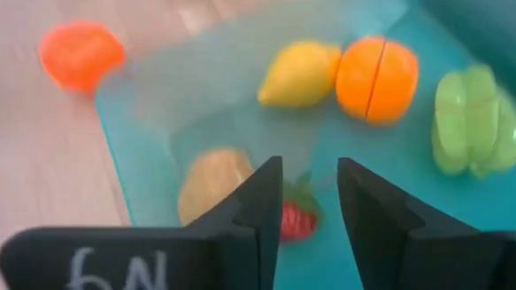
Operator: Viewed from the camera, which direction does the teal tupperware move if it trades places with the orange fruit at <378, 69>: left or right?
Robot: left
Operator: Which way should I slide the crop box to centre the teal tupperware, left or right?
Robot: right
Operator: If objects are stored in an array ordered by image column, with index 0 at the left, which gets index 0: the orange fruit at <378, 69> or the yellow lemon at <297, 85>?
Robot: the yellow lemon
